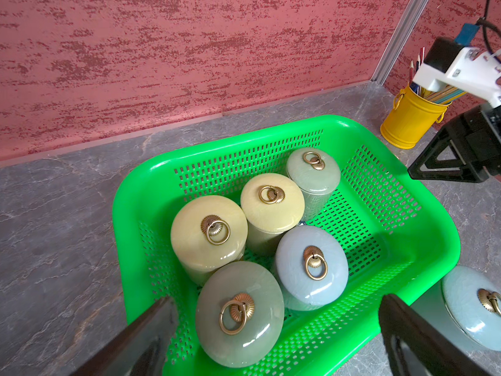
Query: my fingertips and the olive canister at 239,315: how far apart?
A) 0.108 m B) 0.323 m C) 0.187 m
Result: A
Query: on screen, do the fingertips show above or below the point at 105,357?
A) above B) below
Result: A
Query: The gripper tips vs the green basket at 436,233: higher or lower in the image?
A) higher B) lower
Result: B
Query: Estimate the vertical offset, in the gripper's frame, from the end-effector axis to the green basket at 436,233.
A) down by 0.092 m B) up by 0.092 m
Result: A
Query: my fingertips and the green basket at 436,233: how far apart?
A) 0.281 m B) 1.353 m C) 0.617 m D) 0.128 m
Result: A
